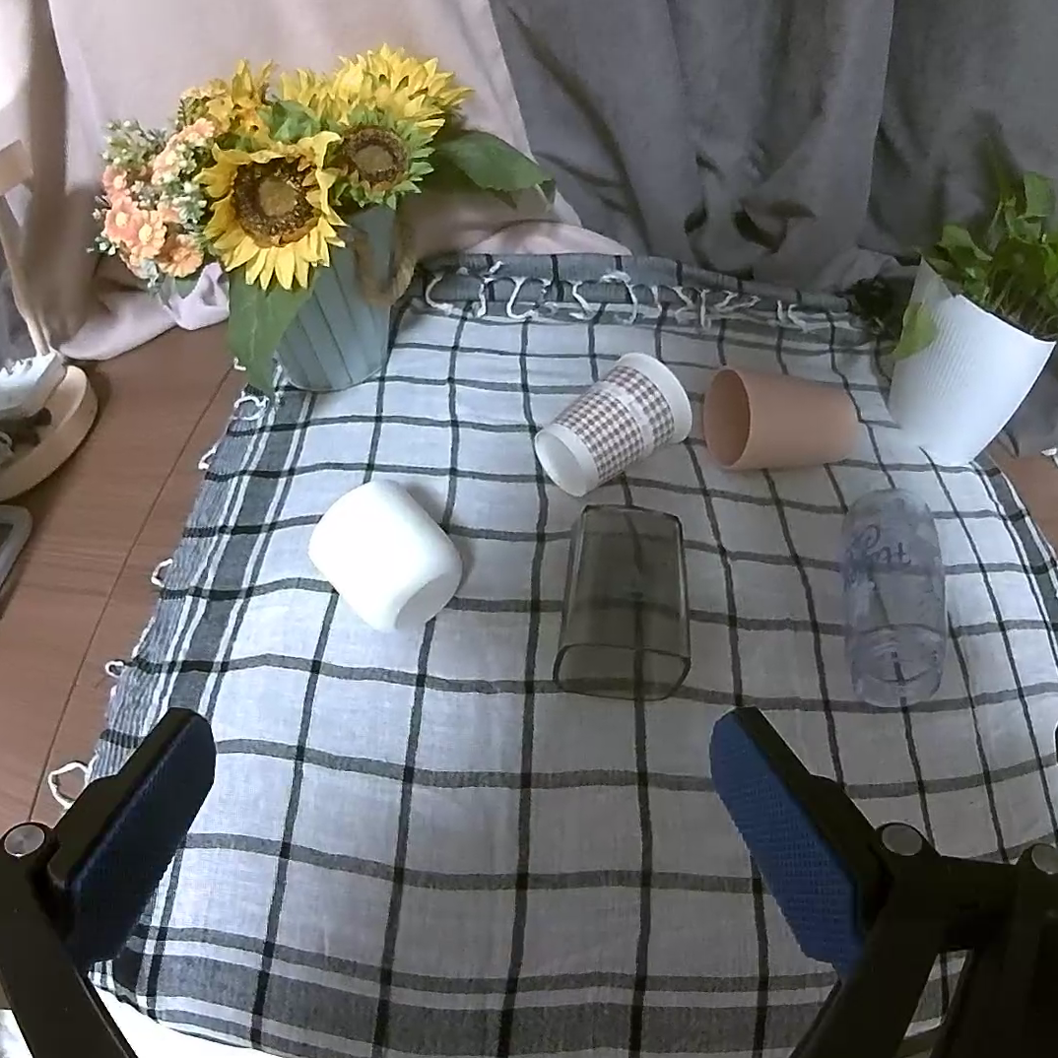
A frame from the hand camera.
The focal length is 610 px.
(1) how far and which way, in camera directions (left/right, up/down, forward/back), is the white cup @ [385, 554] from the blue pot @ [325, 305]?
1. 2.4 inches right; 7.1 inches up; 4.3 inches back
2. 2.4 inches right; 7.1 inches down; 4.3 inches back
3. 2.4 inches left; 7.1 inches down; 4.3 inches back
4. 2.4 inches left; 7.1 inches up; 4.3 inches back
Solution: 2
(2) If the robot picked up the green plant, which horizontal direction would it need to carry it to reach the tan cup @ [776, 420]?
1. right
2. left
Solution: 2
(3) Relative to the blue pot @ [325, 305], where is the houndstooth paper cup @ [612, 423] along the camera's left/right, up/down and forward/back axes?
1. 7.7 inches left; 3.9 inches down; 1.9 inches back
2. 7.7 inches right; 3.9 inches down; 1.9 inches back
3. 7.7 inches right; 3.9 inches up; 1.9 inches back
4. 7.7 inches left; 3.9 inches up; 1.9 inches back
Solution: 2
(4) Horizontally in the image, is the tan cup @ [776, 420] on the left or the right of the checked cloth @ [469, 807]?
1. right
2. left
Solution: 1
